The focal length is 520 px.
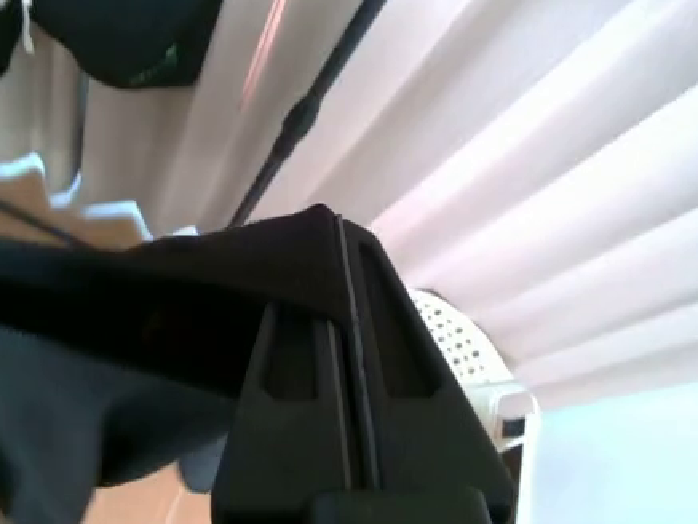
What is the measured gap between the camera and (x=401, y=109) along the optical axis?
2.937ft

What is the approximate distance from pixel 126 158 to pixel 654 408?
1318 millimetres

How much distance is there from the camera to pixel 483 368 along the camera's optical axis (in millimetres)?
1333

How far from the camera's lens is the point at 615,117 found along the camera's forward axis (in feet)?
2.481

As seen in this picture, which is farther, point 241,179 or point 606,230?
point 241,179

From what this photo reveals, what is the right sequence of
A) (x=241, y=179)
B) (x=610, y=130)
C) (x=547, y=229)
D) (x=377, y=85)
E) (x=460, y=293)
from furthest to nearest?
(x=460, y=293) > (x=241, y=179) > (x=547, y=229) > (x=377, y=85) > (x=610, y=130)

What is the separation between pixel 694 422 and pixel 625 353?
0.604 ft

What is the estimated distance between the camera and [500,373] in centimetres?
129.8

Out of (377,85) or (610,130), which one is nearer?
(610,130)

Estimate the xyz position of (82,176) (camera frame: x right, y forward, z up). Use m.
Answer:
(-0.626, 1.169, 0.202)

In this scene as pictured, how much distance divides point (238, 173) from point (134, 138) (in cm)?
23.4

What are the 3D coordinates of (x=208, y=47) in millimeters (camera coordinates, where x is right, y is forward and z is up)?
(-217, 787, 332)

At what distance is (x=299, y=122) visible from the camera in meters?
0.624

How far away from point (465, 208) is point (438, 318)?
421 mm

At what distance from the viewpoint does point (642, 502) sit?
117.8cm

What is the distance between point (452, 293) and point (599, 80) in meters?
0.643

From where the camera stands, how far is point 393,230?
1113 mm

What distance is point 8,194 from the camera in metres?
1.224

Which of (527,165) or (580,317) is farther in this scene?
(580,317)

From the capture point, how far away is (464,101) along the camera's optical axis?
80.5cm

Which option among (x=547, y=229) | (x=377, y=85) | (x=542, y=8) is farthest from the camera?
(x=547, y=229)

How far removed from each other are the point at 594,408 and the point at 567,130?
2.871ft

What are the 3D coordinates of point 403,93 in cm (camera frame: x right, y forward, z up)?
(8.8, 87.9, 27.9)
